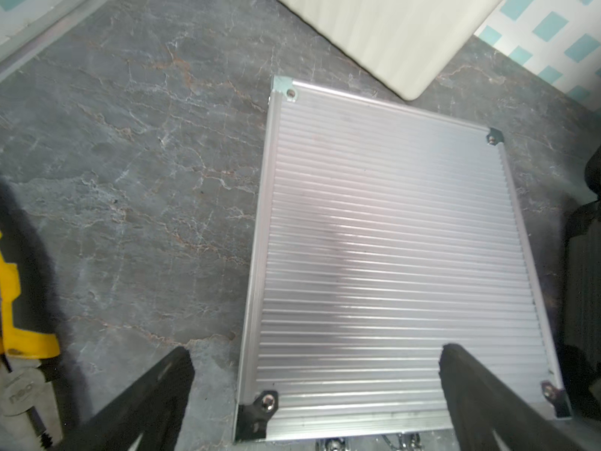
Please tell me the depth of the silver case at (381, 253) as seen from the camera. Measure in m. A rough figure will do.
Close to 0.16 m.
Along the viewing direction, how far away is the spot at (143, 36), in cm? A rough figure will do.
Around 24 cm.
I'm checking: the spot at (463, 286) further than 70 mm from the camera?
yes
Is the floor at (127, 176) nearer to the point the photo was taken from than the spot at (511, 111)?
yes
